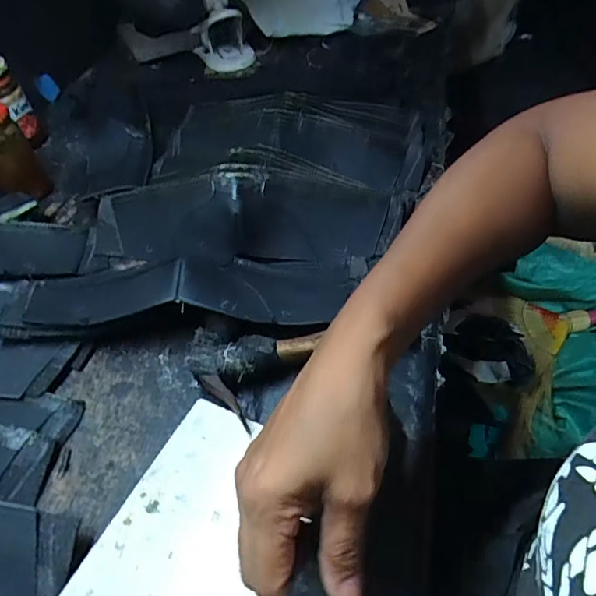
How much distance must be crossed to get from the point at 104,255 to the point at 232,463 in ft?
0.997

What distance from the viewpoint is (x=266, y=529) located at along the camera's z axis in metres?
0.198

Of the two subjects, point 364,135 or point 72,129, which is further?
point 72,129

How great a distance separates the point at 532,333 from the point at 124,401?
0.871m

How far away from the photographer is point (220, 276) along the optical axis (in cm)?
44.2

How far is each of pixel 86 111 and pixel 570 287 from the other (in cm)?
94.3

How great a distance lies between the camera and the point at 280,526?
19.8 cm

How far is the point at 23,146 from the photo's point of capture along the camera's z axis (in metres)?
0.573

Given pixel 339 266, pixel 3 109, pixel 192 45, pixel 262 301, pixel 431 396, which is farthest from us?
pixel 192 45

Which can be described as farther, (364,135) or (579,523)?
(364,135)

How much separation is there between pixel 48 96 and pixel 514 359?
0.902m

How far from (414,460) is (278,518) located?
0.182m

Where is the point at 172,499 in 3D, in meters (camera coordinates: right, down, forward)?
(-0.088, 0.142, 0.326)

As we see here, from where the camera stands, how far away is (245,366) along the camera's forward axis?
380 millimetres

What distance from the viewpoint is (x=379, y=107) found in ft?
2.111

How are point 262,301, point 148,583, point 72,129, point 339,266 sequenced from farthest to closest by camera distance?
point 72,129, point 339,266, point 262,301, point 148,583

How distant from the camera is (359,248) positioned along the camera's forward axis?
48.4cm

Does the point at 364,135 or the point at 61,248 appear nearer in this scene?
the point at 61,248

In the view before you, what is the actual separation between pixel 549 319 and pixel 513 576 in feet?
2.701

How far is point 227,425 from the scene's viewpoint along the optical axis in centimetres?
35.9

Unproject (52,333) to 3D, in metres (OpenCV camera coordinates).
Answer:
(-0.219, 0.033, 0.423)

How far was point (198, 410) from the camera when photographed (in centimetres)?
37.1

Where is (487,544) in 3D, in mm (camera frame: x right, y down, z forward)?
(134, 174, 320)
